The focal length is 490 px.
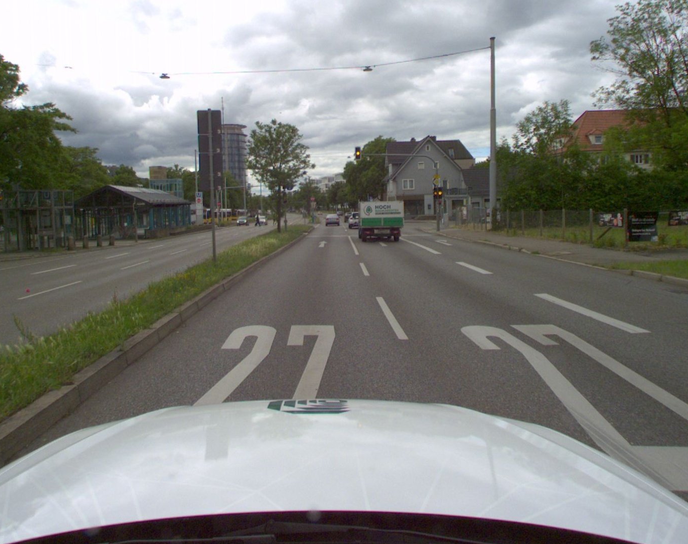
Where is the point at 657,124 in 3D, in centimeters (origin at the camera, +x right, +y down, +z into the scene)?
(2147, -1024, 3503)

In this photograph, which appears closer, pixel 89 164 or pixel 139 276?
pixel 139 276

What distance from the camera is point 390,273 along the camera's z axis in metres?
12.6

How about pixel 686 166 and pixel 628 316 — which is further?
pixel 686 166

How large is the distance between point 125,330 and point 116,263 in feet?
46.1

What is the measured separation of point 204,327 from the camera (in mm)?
6672

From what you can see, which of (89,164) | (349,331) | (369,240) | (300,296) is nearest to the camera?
(349,331)

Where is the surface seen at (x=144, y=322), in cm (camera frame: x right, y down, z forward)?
(-251, 61, 596)

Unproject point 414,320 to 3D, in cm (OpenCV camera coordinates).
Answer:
(95, 65, 712)

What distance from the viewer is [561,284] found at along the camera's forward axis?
411 inches

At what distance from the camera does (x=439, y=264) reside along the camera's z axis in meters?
14.5

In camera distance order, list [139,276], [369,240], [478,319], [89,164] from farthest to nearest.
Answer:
[89,164], [369,240], [139,276], [478,319]

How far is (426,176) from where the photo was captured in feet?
234

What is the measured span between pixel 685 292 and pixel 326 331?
271 inches

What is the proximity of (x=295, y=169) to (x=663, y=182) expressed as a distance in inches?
829

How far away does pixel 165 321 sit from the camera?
20.7 ft

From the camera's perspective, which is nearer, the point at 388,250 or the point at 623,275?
the point at 623,275

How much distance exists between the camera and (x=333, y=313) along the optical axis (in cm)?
763

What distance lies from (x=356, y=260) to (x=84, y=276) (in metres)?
8.36

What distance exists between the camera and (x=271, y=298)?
889 cm

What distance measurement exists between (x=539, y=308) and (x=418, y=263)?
678cm

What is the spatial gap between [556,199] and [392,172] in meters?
46.4

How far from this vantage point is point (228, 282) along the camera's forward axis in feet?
33.2
